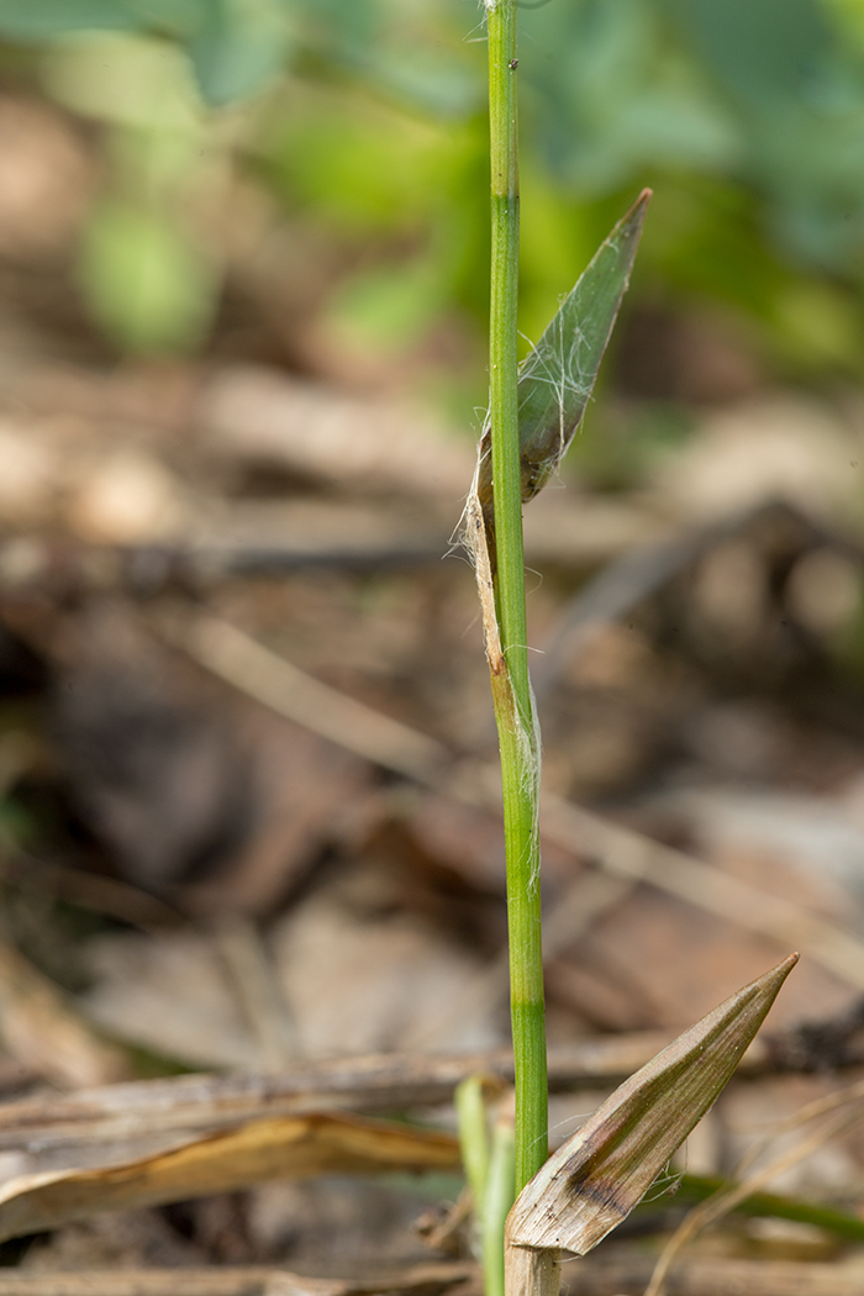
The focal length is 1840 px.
Measure longest side of the upper pointed leaf @ (569, 361). Answer in cm. Digits only. Answer: 2.2
How wide is the dry papery sheath @ (638, 1128) from the gripper's point of view, in cm? Digits only. Answer: 0.5
From the image, estimate how long the dry papery sheath @ (638, 1128) really is. Answer in cm. Digits only. Answer: 2.4
